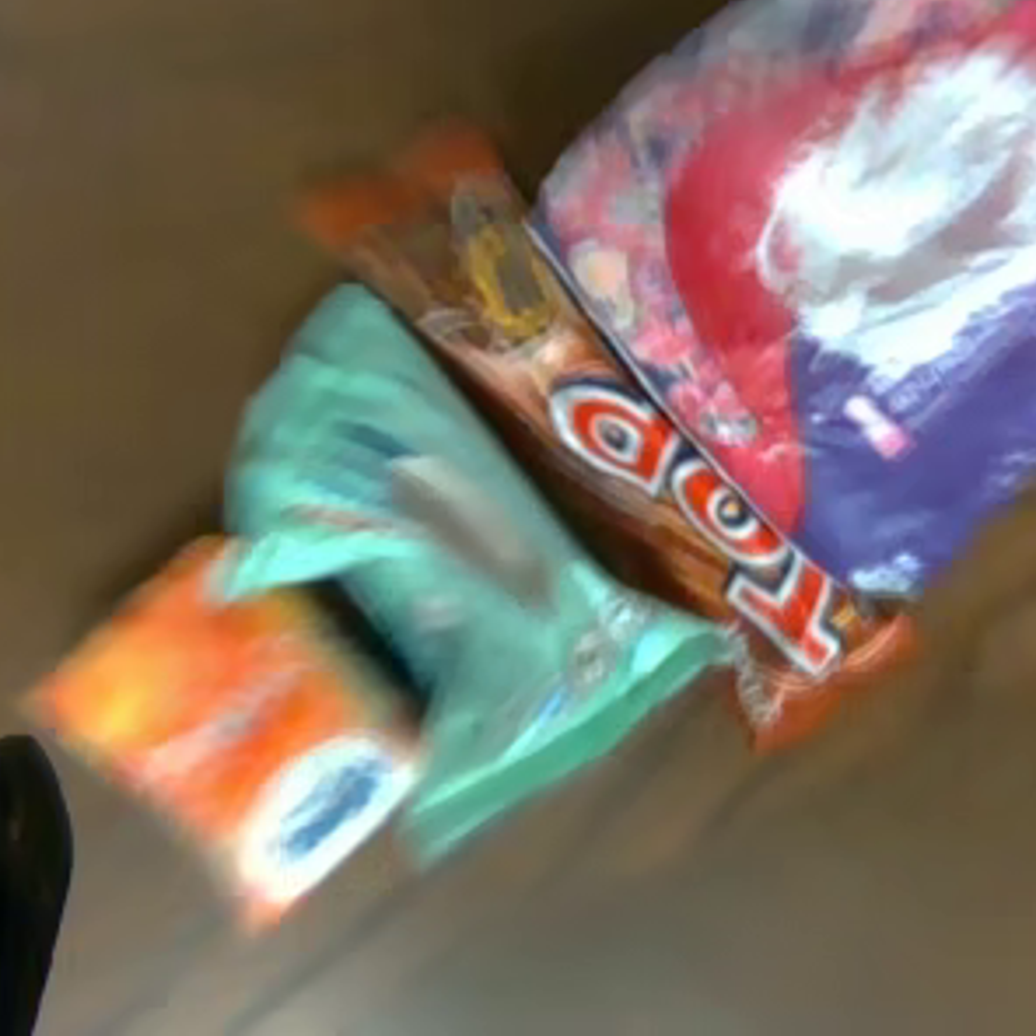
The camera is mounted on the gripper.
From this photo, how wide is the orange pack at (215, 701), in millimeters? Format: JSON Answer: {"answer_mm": 50}
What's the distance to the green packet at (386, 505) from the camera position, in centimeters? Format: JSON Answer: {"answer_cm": 25}
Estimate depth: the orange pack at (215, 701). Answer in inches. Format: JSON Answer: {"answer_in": 10}
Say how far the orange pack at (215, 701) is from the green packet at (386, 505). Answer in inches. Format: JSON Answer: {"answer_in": 2}
